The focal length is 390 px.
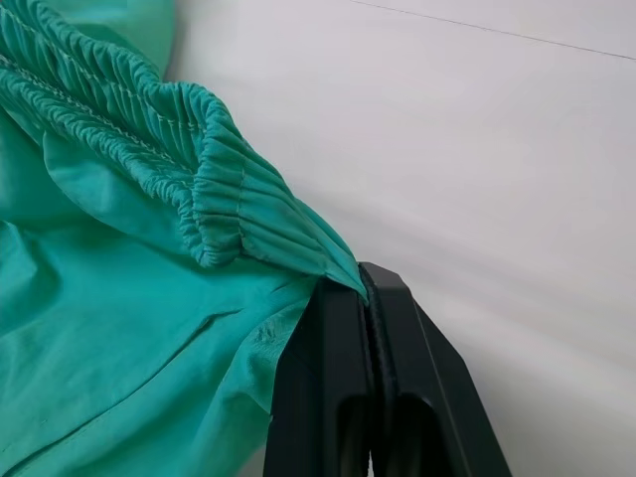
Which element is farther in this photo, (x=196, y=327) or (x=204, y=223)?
(x=196, y=327)

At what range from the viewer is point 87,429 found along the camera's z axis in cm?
12.2

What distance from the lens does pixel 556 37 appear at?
0.847ft

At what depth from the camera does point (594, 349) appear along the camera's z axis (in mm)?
154

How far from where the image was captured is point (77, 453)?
0.120 m

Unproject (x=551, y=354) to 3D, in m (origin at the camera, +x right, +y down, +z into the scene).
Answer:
(0.095, 0.046, 0.155)

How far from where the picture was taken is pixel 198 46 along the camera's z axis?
0.970 feet

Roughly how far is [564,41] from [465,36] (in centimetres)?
6.3

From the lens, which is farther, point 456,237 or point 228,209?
point 456,237

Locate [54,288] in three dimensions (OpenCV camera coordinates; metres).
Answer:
(-0.106, 0.021, 0.160)

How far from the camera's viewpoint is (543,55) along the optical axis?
251mm

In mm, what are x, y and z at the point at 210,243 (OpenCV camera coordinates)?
(-22, 1, 84)

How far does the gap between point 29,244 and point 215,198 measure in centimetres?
13.3

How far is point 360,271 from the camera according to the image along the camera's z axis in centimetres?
8.0

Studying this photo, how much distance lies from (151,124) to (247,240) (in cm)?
3.5

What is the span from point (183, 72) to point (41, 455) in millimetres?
245

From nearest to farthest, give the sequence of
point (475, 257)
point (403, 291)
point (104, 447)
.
point (403, 291)
point (104, 447)
point (475, 257)

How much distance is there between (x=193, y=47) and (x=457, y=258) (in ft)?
0.815

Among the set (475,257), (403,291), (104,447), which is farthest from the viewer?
(475,257)

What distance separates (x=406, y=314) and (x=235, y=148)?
46 millimetres

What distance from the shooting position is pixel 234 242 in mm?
84

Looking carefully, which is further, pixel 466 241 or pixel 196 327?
pixel 466 241

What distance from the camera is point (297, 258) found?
7.8 cm
